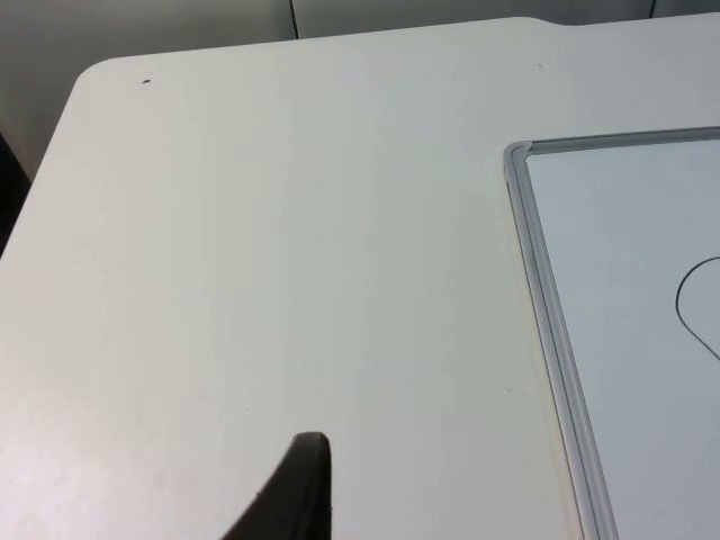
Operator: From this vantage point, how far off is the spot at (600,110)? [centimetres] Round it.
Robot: Depth: 62 centimetres.
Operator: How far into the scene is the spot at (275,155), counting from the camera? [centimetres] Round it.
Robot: Close to 63 centimetres.
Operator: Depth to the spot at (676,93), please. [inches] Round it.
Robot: Maybe 25 inches.
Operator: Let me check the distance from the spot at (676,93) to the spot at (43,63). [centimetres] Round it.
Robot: About 71 centimetres apart.
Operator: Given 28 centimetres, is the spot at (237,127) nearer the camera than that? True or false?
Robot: false
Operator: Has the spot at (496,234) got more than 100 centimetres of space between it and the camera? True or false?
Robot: false
